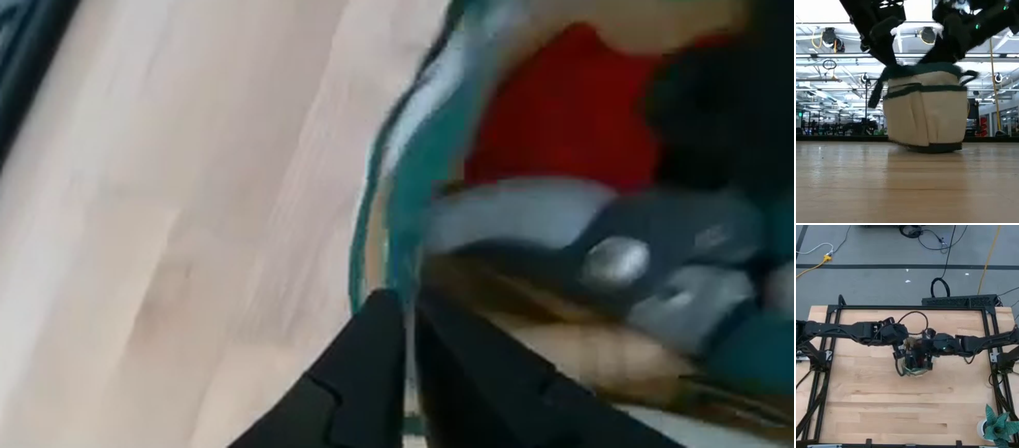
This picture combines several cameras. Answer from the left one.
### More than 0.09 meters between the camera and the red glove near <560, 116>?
Yes

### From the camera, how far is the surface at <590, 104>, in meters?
Around 0.145 meters.

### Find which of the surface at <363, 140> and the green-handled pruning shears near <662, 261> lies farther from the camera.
The surface at <363, 140> is further.

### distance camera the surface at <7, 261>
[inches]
12.9 inches or so.

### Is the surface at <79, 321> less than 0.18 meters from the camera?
No

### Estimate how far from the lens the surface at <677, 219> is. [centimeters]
Roughly 13.8 centimeters from the viewpoint.

